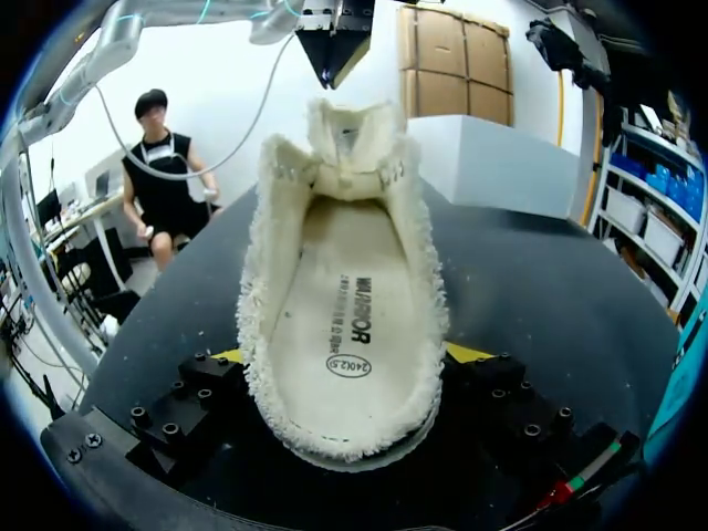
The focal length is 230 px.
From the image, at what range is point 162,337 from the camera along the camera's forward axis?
11.6 centimetres

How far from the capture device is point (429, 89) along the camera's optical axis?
1.058 m

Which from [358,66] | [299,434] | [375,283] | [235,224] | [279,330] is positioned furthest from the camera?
[358,66]

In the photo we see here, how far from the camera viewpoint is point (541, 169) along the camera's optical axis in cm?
28.6

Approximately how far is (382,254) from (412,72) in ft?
4.755

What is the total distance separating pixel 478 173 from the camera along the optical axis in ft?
0.999

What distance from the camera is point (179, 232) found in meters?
1.065

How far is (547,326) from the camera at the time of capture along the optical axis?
123 millimetres

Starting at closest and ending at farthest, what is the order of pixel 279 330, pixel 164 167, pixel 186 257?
pixel 279 330 → pixel 186 257 → pixel 164 167

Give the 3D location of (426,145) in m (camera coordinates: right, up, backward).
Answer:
(0.152, 0.247, -0.433)

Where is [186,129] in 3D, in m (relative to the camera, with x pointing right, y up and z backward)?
(-1.238, 0.982, -1.189)

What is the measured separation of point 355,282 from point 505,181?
0.334 meters

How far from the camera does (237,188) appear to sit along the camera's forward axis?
4.886ft

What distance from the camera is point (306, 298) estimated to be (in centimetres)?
11.9

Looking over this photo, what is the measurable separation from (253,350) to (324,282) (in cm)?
6.4

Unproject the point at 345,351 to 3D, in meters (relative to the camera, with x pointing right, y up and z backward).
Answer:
(-0.004, -0.037, -0.094)

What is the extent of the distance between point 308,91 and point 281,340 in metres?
1.552

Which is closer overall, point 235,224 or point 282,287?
point 282,287

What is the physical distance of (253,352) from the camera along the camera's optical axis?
0.235 feet

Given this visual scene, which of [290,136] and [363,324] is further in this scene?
[290,136]

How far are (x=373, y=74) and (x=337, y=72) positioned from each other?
1.461 meters

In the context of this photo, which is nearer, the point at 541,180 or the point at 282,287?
the point at 282,287

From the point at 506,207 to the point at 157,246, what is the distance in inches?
51.77
